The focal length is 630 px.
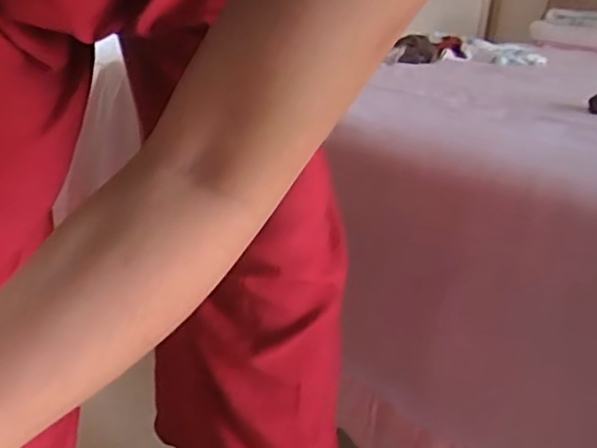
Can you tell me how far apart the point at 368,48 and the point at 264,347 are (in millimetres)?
292

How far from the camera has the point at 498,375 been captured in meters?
0.618

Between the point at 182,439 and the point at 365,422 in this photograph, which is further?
the point at 365,422

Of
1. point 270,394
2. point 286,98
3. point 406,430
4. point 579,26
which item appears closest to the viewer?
point 286,98

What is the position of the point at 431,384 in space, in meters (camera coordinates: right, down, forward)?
(0.147, 0.177, 0.691)

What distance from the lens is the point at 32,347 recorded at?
247mm

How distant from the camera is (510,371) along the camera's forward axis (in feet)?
1.983

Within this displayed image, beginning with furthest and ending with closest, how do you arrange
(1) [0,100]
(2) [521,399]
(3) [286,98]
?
(2) [521,399] → (1) [0,100] → (3) [286,98]

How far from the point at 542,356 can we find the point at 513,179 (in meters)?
0.169

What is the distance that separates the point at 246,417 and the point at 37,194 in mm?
248

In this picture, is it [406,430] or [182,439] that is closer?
[182,439]

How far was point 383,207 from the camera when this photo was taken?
68.6 cm

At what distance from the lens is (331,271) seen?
1.607 feet

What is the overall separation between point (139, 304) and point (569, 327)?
422 millimetres

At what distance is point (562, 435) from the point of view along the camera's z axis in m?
0.584

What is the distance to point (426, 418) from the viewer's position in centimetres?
71.2

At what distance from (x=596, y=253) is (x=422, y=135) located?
9.22 inches

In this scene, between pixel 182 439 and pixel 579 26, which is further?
pixel 579 26

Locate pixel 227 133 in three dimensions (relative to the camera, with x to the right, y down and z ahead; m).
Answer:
(-0.030, -0.038, 0.265)

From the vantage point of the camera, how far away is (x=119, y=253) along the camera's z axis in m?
0.261

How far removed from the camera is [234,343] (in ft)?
1.608

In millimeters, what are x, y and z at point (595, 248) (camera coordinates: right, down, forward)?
(257, 21, 544)

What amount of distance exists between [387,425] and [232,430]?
288 mm
